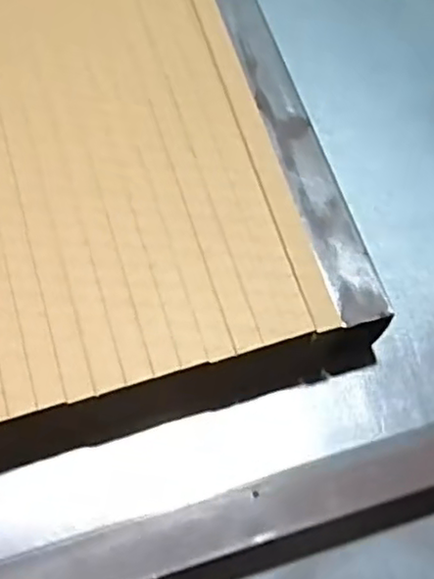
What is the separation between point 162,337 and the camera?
457 mm

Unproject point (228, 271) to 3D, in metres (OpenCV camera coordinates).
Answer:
(0.008, -0.012, 0.475)

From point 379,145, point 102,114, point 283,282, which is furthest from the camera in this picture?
point 379,145

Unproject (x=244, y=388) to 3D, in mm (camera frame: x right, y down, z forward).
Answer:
(21, 77, 529)

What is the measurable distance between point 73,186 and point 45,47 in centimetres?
13.2

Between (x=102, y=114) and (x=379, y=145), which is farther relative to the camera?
(x=379, y=145)

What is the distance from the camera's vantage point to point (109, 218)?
1.602ft

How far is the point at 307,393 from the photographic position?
531 millimetres

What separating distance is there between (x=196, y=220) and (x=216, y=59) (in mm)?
145

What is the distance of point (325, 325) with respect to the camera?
46.3 centimetres

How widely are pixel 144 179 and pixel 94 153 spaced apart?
44mm

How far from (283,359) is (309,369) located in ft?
0.075

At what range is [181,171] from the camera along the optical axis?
0.506 meters

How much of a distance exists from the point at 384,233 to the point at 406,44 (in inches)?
8.26

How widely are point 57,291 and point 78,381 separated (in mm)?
66

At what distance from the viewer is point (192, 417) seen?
52.4cm

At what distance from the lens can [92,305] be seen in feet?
1.518

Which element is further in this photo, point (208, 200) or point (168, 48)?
point (168, 48)

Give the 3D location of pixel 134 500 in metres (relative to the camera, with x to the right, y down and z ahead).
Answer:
(-0.062, 0.158, 0.507)

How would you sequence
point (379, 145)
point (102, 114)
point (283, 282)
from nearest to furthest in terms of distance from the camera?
point (283, 282) < point (102, 114) < point (379, 145)

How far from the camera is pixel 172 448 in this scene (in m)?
0.517

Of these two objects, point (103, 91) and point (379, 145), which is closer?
point (103, 91)

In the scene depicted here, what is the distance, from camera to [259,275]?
1.554 ft
